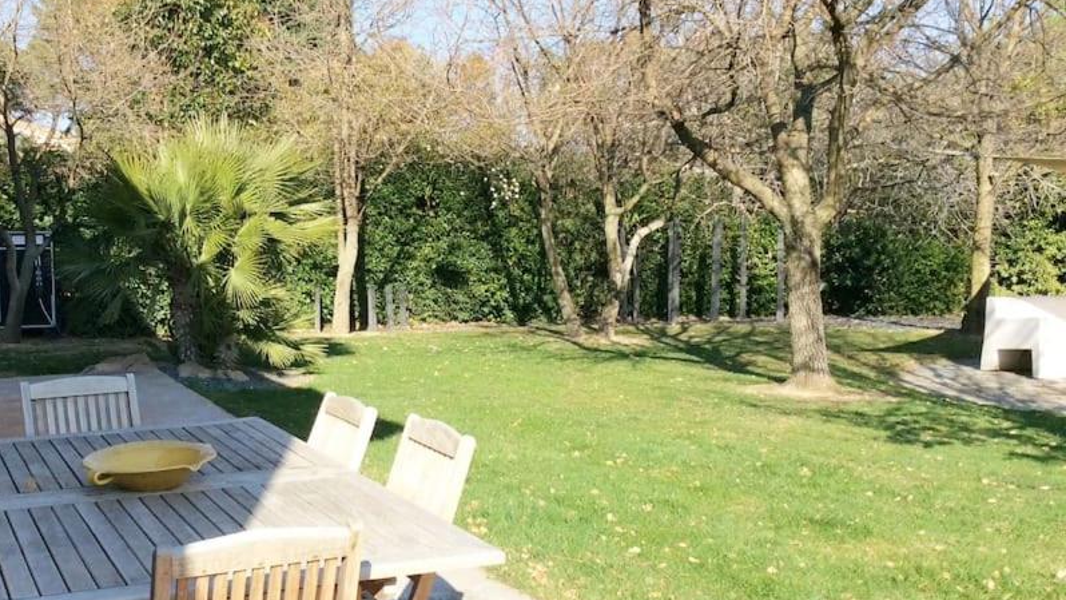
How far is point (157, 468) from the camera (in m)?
3.186
